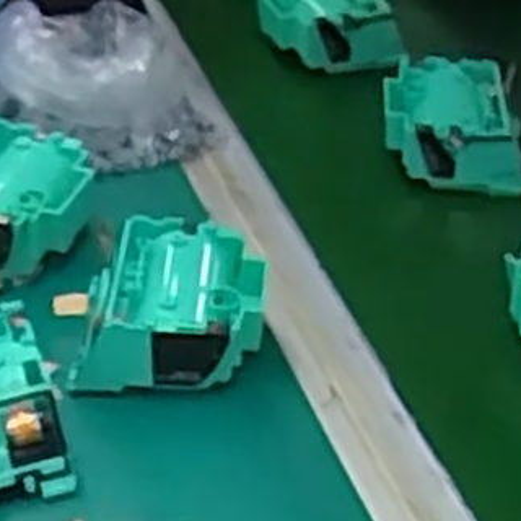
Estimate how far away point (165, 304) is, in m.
0.497
